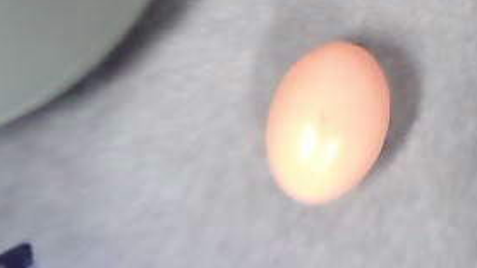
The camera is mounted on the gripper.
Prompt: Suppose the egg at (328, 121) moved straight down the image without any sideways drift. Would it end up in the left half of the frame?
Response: no

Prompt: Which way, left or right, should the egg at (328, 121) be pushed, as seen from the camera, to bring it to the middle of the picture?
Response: left

